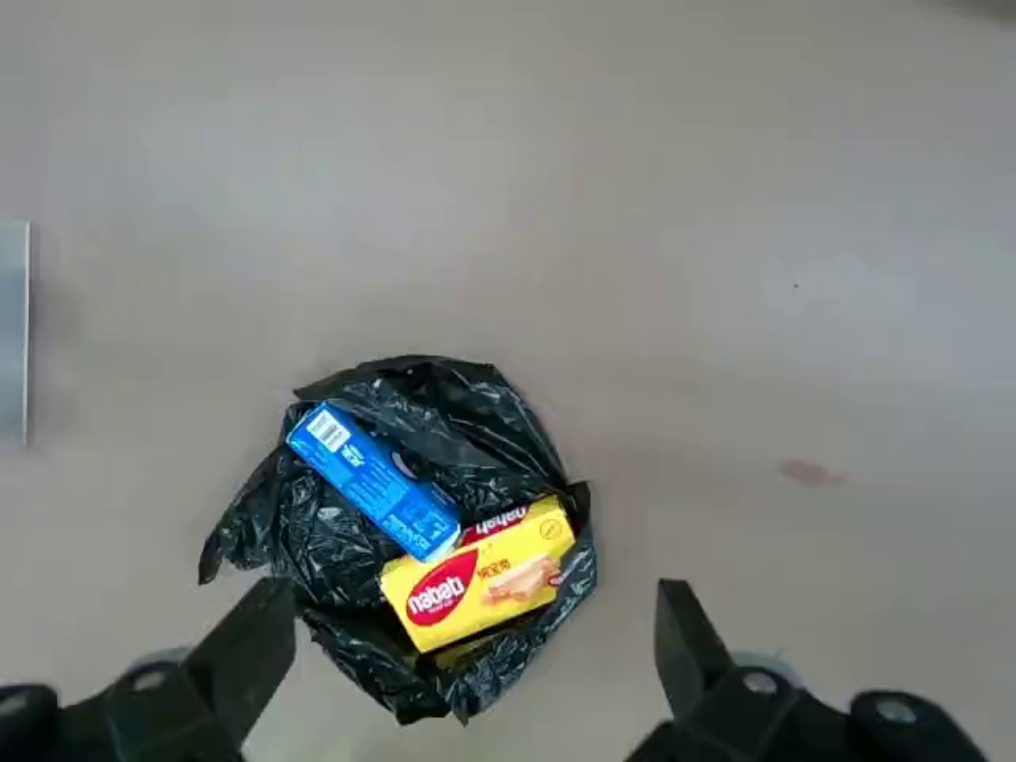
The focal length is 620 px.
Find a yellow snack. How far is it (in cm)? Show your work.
Location: (502, 570)
Opposite edges: (396, 611), (574, 538)
Size in pixels = sqrt((574 - 396)^2 + (611 - 538)^2) = 192 px
True size ≈ 19.7 cm
Depth = focal length * true size / size in pixels = 620 * 19.7 / 192 = 63.6 cm
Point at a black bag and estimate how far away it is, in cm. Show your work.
Location: (461, 396)
Opposite edges: (329, 655), (514, 391)
Size in pixels = sqrt((514 - 329)^2 + (655 - 391)^2) = 322 px
True size ≈ 32.2 cm
Depth = focal length * true size / size in pixels = 620 * 32.2 / 322 = 62.0 cm
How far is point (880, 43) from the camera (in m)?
0.557
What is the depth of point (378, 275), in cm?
60.1
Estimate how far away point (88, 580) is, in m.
0.667
